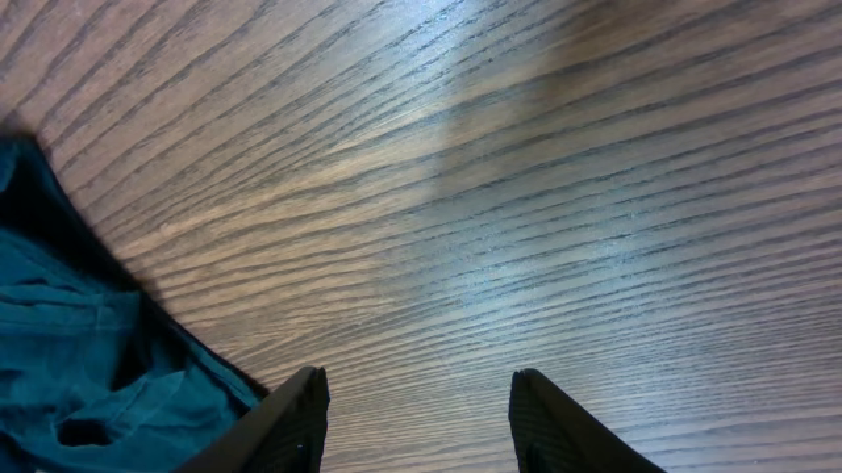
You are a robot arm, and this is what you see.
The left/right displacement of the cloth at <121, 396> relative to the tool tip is 175 millimetres left.
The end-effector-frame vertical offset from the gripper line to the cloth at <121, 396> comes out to 120 millimetres down.
